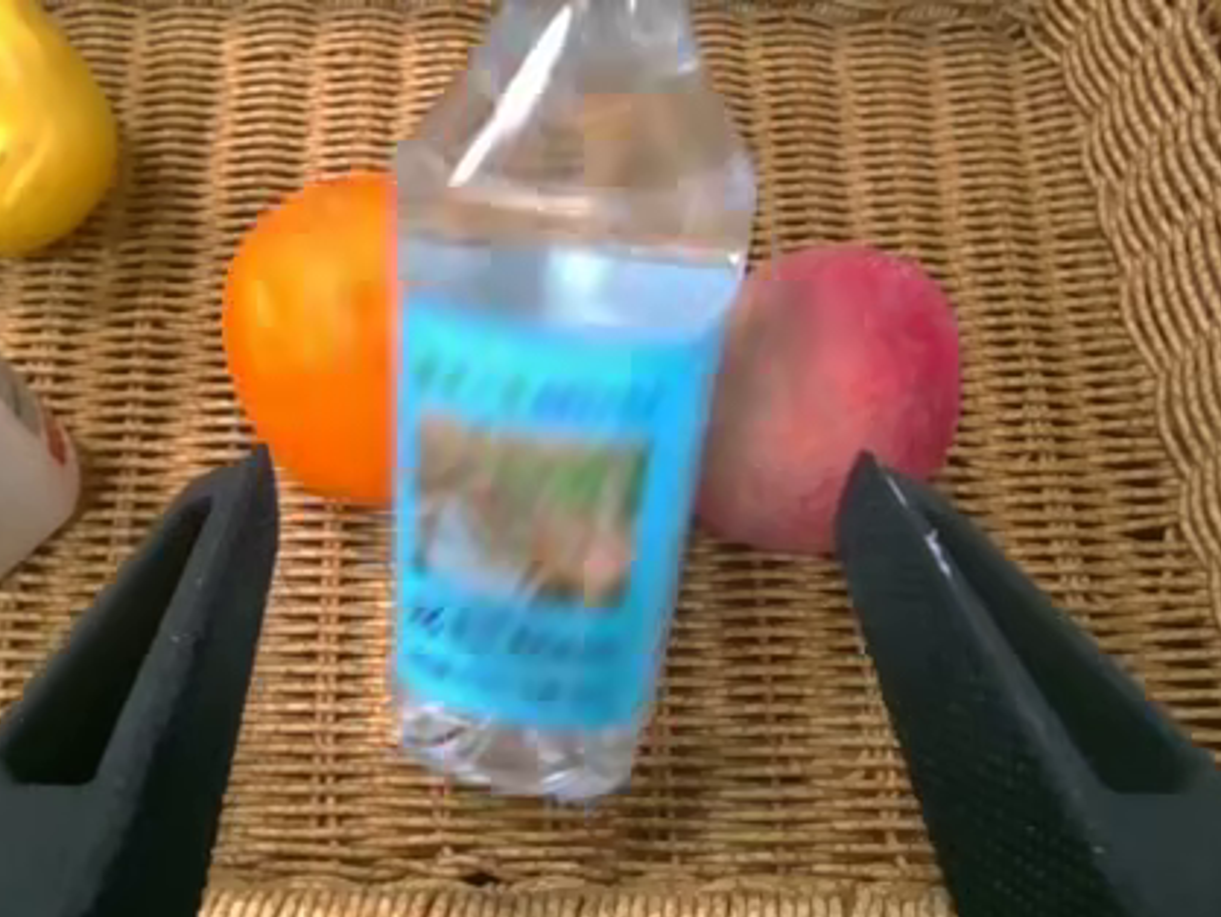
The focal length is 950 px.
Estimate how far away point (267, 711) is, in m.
0.242
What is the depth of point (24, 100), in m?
0.243
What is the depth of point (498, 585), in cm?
16.3
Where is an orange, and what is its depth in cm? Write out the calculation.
Position in the image: (311, 264)
Endpoints: (308, 188), (308, 486)
Span in pixels = 486 − 188 = 298 px
True span ≈ 7.0 cm
Depth = focal length × true span ÷ span in pixels = 950 × 7.0 ÷ 298 = 22.3 cm
